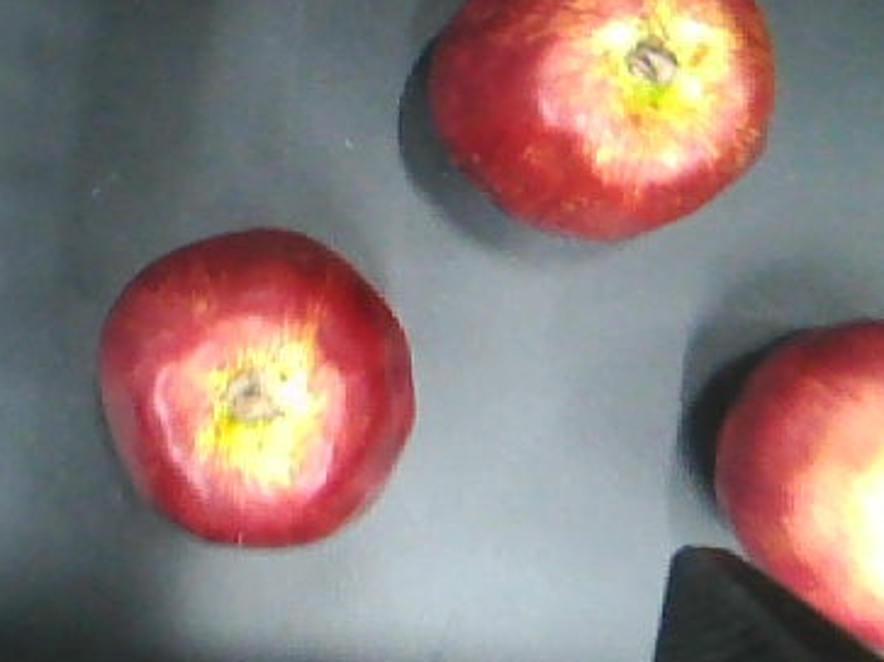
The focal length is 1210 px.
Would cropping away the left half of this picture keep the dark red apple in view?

yes

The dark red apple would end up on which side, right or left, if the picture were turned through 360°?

right

